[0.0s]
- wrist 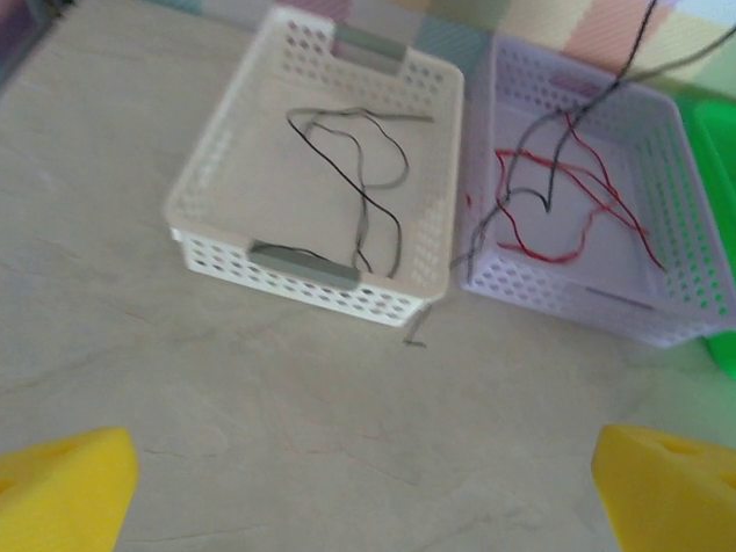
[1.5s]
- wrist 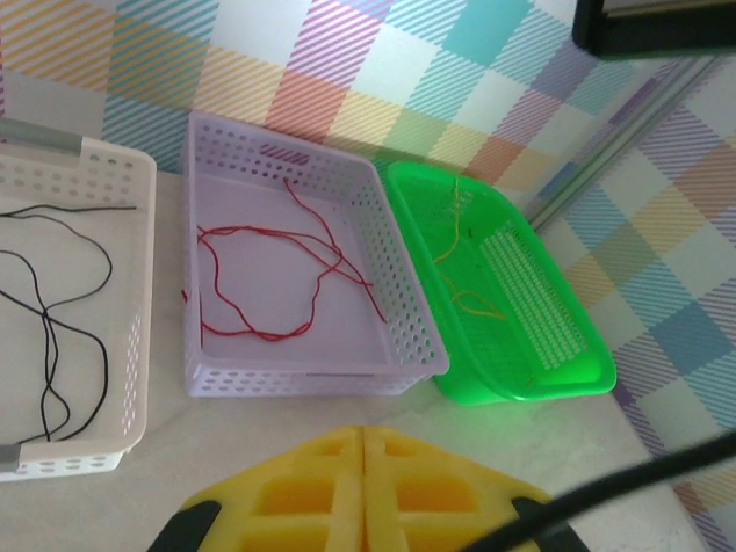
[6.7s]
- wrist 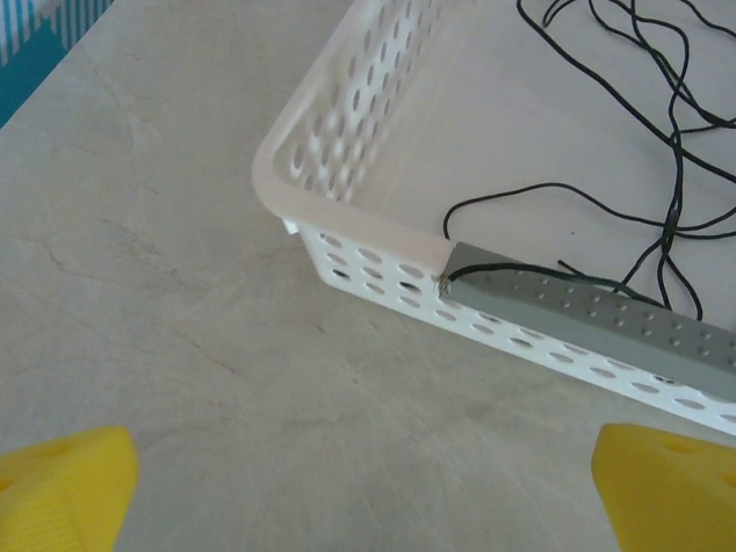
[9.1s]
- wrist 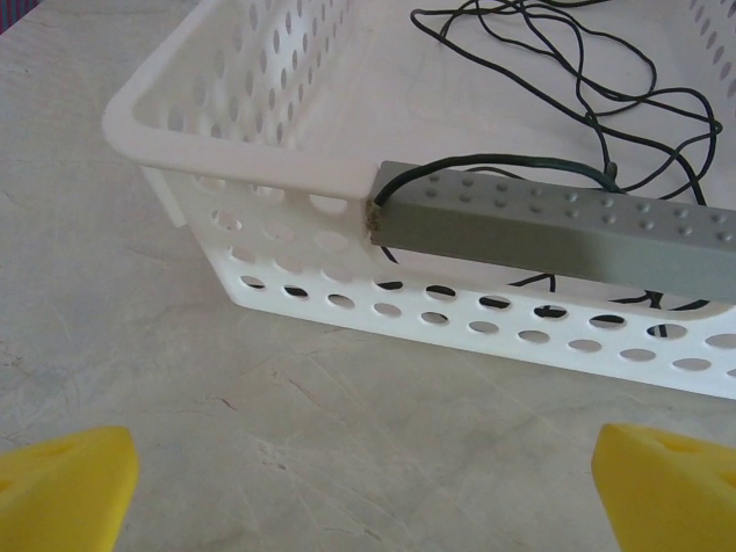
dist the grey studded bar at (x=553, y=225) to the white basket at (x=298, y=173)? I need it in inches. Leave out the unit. 2
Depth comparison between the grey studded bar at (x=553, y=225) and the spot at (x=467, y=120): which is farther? spot at (x=467, y=120)
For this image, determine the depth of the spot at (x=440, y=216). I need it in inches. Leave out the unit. 3
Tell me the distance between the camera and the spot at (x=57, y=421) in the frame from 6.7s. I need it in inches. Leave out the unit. 7
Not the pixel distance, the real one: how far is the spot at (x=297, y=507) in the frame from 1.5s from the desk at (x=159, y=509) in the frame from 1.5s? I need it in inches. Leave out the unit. 13
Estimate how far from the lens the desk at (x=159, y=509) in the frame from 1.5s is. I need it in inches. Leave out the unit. 13
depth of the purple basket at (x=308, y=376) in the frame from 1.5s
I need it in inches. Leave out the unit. 16
